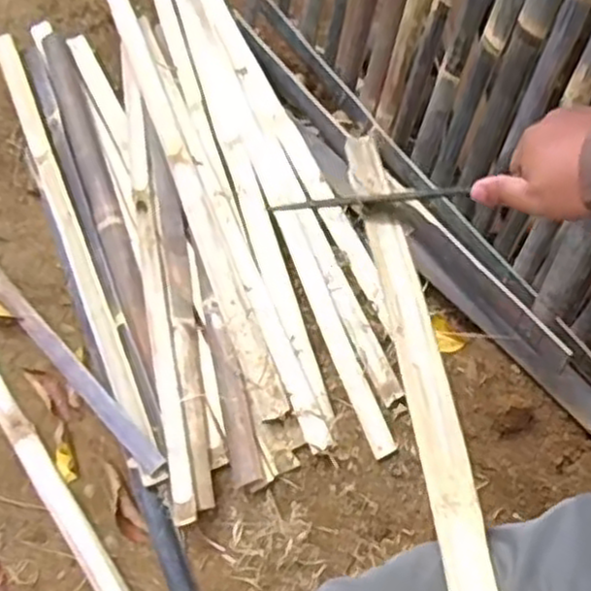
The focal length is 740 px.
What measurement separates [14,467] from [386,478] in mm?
481

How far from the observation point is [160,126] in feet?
4.138

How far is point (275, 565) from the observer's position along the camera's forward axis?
2.834 ft

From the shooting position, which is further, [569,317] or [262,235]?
[262,235]

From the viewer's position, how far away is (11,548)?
3.023ft

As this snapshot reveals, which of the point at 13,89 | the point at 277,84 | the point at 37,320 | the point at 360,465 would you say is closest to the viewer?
the point at 360,465

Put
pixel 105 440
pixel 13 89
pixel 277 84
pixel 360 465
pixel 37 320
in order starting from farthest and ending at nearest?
pixel 13 89, pixel 277 84, pixel 37 320, pixel 105 440, pixel 360 465

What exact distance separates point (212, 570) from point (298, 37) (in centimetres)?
83.3

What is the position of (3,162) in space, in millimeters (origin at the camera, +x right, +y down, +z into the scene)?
(-456, -199, 1289)

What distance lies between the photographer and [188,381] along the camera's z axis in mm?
989

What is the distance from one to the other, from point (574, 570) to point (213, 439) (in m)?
0.620

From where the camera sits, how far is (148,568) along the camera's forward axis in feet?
2.931

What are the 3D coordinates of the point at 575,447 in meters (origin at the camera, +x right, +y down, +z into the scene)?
(0.345, 0.188, 0.863)

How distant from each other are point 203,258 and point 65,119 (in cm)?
37.1

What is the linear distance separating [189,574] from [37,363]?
0.372 metres

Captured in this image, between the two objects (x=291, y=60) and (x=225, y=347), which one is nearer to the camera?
(x=225, y=347)

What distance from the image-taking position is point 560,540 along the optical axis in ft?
1.339

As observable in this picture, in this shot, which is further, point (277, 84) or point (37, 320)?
point (277, 84)

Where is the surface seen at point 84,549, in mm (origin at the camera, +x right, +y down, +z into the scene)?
(-253, 311, 899)

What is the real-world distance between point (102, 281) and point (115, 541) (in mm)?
378

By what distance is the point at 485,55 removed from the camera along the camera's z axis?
0.933 meters

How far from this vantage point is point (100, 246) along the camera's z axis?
1154mm

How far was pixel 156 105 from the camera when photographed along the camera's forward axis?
129.5 cm
